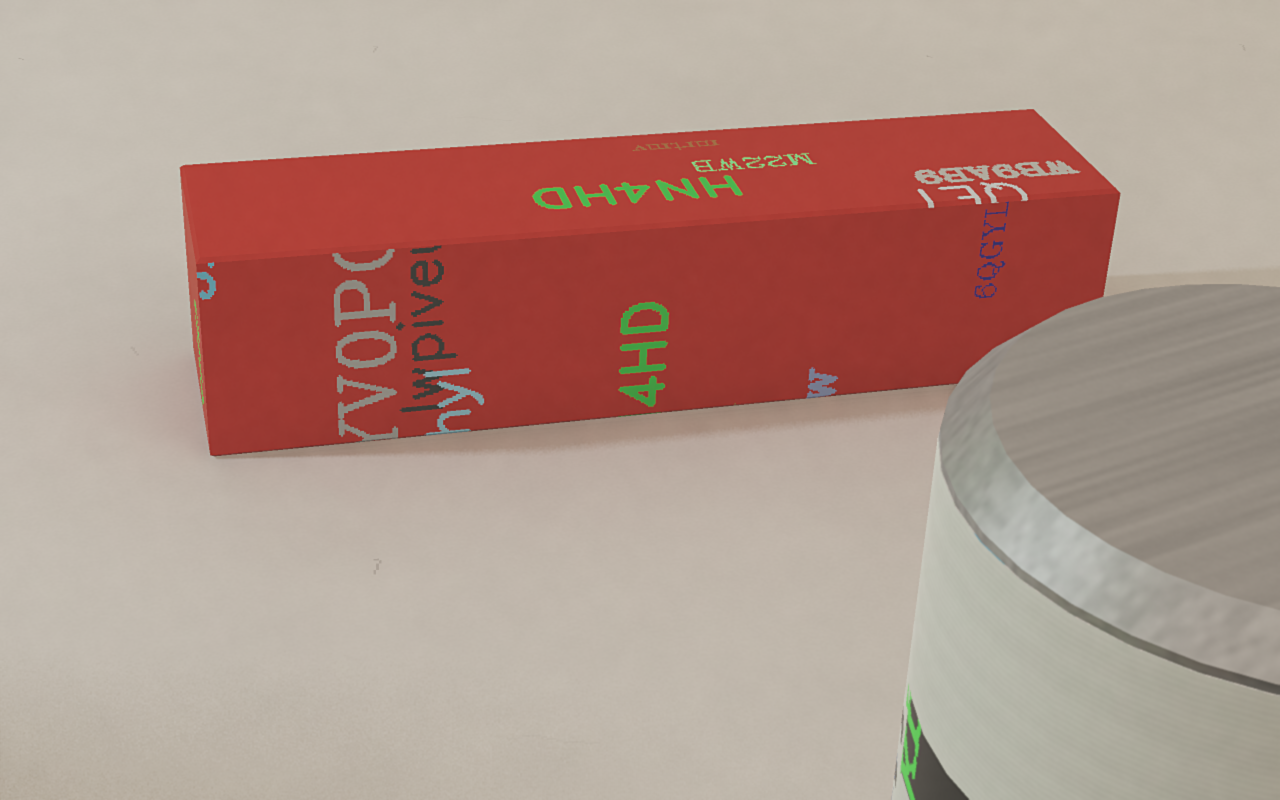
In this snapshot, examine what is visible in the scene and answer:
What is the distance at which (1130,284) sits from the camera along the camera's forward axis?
19.08 inches

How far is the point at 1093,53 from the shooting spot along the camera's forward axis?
2.001ft

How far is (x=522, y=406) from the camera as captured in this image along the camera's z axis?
417 millimetres

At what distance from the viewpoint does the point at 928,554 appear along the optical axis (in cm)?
19.6

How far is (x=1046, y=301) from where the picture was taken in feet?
1.43

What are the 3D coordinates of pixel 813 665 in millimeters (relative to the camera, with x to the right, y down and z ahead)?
(29, 44, 358)

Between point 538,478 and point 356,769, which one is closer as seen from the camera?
point 356,769

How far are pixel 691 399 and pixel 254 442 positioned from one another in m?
0.09

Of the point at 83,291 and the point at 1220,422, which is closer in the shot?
the point at 1220,422

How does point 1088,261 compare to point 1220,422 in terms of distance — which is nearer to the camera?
point 1220,422

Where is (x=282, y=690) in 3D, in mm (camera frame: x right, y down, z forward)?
(-58, 47, 346)

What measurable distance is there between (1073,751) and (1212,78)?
453 millimetres

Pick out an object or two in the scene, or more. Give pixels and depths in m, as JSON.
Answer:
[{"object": "box", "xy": [626, 273], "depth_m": 0.408}]

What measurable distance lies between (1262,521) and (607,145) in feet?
0.89

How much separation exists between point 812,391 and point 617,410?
4.1 cm

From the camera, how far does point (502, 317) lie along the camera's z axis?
406 mm

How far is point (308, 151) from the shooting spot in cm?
53.0

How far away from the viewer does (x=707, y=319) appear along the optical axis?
0.42 metres
